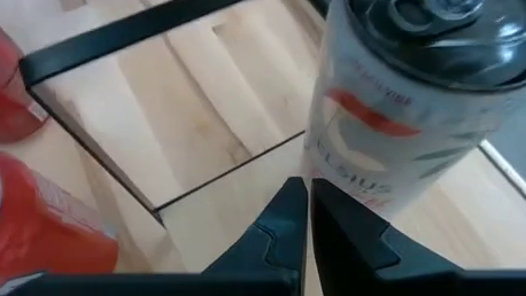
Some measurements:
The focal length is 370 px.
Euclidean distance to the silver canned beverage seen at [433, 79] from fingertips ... 4.5 centimetres.
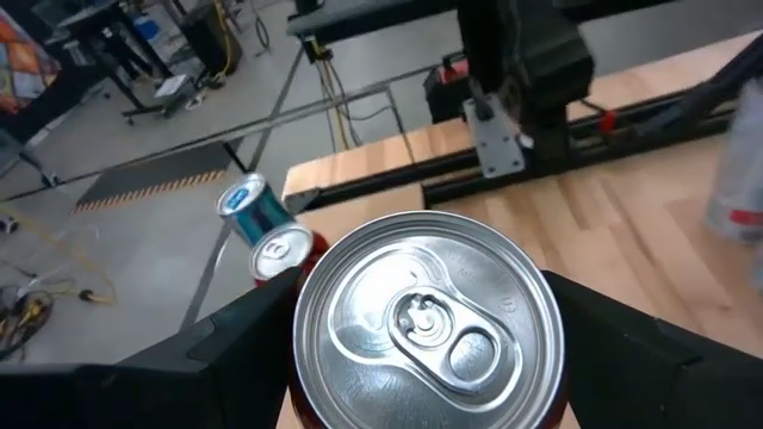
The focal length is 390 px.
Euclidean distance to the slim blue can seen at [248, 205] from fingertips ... 26.3 centimetres.
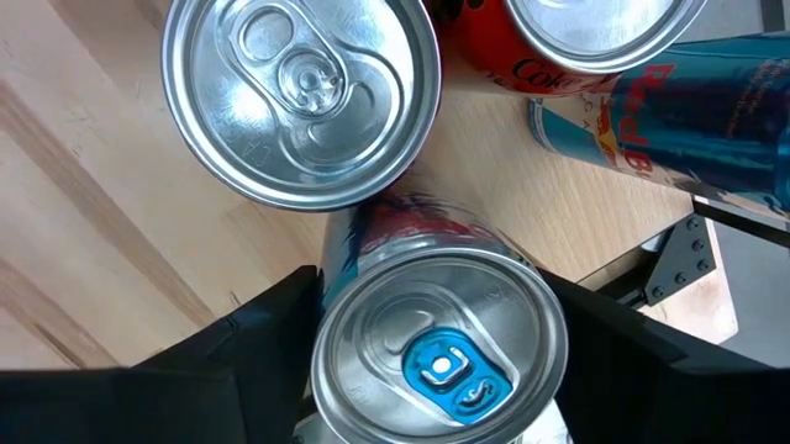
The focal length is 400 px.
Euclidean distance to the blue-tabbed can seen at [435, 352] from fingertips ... 3.2 centimetres.
